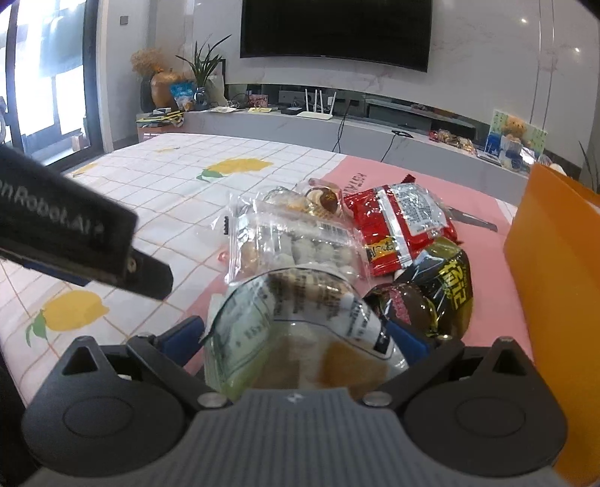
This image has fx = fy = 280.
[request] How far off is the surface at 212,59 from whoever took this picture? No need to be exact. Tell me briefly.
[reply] Close to 5 ft.
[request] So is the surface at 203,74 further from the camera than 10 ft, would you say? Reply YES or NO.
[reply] NO
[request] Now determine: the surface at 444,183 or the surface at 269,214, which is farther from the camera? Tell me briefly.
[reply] Probably the surface at 444,183.
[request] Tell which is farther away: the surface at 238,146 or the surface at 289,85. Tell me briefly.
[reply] The surface at 289,85, I'd say.
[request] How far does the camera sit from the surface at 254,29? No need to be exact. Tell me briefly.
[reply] Approximately 4 ft.
